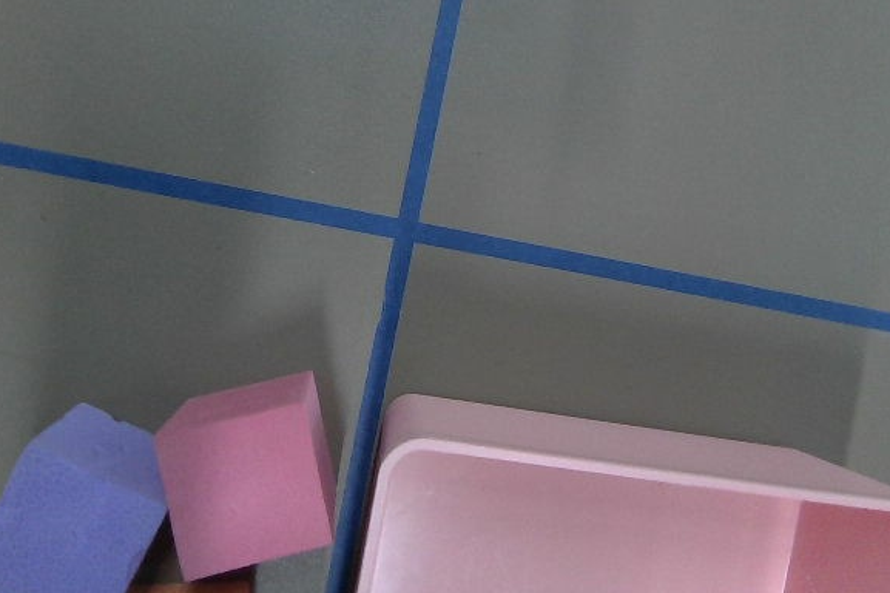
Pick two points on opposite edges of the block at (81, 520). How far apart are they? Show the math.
Real span ≈ 5.8 cm
Opposite edges: (8, 483), (144, 553)
Apparent span = √((144 − 8)² + (553 − 483)²) = 153 px
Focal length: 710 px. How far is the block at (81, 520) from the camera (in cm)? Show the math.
Depth = focal length × real span / apparent span = 710 × 5.8 / 153 = 26.9 cm
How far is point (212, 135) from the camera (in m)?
0.334
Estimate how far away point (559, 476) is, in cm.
35.7
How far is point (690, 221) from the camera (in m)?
0.364
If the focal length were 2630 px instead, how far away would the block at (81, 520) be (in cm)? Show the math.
Depth = focal length × real span / apparent span = 2630 × 5.8 / 153 = 99.7 cm
